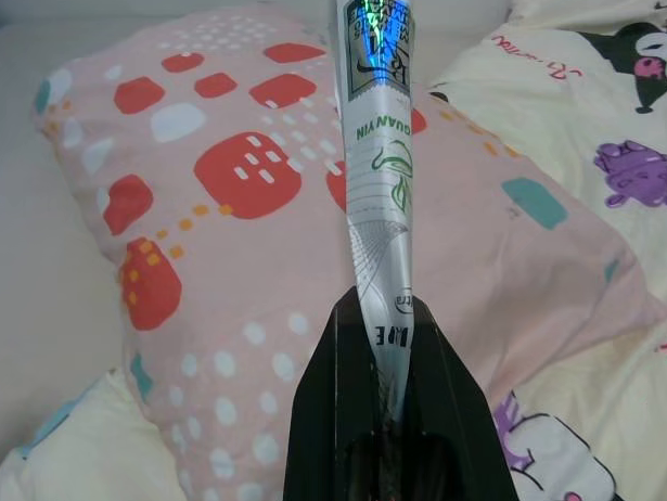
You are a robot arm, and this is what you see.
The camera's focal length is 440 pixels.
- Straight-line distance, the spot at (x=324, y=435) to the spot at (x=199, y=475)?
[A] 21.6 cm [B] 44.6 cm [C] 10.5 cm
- A
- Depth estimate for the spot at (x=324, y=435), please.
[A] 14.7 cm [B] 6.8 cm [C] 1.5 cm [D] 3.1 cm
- B
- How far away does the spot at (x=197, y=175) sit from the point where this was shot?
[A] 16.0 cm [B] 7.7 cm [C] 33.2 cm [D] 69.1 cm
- C
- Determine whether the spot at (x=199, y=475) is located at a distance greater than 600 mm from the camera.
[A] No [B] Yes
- A
